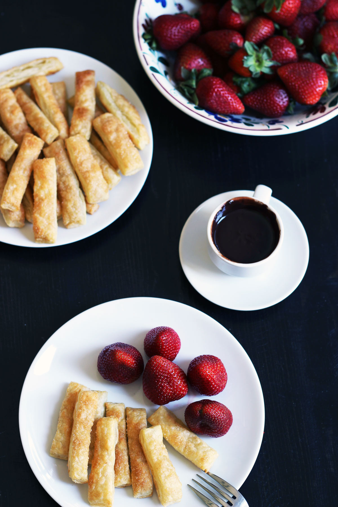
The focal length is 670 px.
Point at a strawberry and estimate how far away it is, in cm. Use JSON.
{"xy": [164, 380], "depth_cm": 58.9}
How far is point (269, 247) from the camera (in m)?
0.615
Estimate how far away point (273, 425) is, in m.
0.620
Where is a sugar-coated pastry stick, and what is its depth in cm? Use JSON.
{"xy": [81, 436], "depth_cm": 57.7}
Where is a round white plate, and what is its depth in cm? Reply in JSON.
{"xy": [237, 285], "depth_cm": 63.7}
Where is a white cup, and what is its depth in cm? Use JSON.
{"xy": [238, 266], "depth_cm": 60.0}
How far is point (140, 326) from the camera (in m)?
0.628
